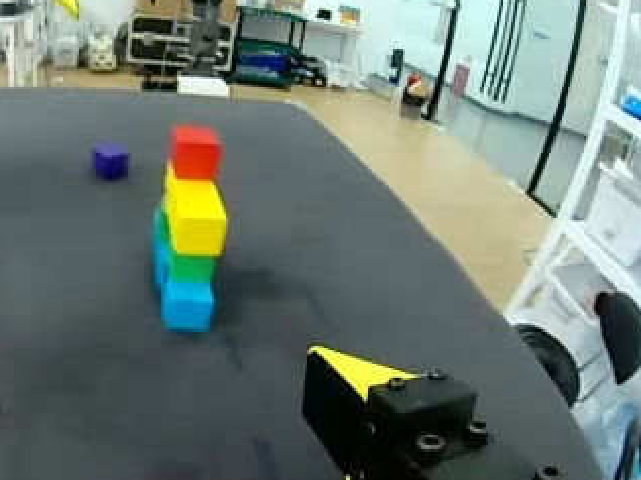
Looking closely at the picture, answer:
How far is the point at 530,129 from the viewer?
3.44m

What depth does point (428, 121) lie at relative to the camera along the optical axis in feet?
14.32

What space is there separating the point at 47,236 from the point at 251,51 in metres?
3.90

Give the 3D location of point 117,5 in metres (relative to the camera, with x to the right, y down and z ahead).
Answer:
(-1.780, -2.252, 3.295)

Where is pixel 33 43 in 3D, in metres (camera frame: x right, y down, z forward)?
(-2.018, -1.476, 2.403)

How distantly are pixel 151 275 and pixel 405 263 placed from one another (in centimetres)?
26.6

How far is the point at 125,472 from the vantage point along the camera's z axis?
19.2cm

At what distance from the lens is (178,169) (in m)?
0.29

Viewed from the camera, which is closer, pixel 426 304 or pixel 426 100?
pixel 426 304

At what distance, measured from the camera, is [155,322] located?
0.952ft

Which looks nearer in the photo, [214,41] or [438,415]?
[438,415]

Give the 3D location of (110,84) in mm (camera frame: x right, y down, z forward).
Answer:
(-1673, -1303, 3077)

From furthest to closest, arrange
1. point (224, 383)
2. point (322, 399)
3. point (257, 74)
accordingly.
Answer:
1. point (257, 74)
2. point (224, 383)
3. point (322, 399)

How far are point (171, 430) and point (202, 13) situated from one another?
8.341ft

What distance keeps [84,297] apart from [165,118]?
418mm

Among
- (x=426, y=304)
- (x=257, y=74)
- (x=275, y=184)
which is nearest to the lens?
(x=426, y=304)

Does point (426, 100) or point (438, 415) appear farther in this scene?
point (426, 100)

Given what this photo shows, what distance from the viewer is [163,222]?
0.32 meters

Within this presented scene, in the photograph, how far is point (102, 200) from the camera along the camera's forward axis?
39.4cm

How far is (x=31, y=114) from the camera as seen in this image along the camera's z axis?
1.693ft

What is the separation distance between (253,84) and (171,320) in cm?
389.9

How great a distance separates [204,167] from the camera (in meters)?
0.29

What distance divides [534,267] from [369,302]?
4.514 feet
